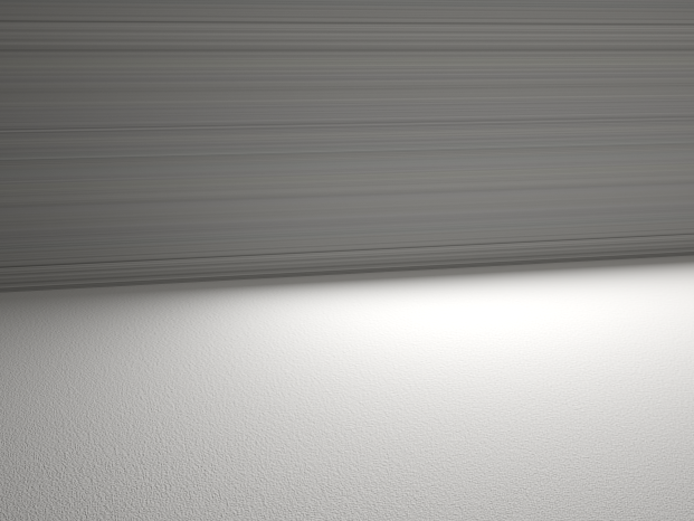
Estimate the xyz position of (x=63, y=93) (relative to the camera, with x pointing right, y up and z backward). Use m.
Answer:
(-0.99, 0.58, -3.36)

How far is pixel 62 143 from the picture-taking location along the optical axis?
3408 millimetres

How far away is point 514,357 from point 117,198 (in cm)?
150

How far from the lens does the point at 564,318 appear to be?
348 centimetres

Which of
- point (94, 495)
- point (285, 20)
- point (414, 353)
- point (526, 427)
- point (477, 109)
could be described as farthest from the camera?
point (477, 109)

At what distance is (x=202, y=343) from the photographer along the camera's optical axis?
3.12 m

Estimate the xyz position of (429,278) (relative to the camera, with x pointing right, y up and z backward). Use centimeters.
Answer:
(32, -7, -384)

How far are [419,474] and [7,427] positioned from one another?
3.47 feet

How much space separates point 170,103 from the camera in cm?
347

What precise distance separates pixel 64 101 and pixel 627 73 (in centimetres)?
218

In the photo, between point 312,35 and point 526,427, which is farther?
point 312,35

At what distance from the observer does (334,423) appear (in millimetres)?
2640

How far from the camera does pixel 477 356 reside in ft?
10.2

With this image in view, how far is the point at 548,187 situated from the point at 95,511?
241 cm

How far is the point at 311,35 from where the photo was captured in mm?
3542

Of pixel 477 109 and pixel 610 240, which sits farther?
pixel 610 240

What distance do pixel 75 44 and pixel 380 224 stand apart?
1327mm

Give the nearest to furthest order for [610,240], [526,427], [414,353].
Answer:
1. [526,427]
2. [414,353]
3. [610,240]

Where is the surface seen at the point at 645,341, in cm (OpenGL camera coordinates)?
(97, -26, -329)

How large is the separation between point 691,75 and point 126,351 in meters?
2.50

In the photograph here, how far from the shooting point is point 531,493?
2344mm

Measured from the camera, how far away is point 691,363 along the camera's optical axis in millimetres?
3126

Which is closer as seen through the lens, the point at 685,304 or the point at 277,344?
the point at 277,344
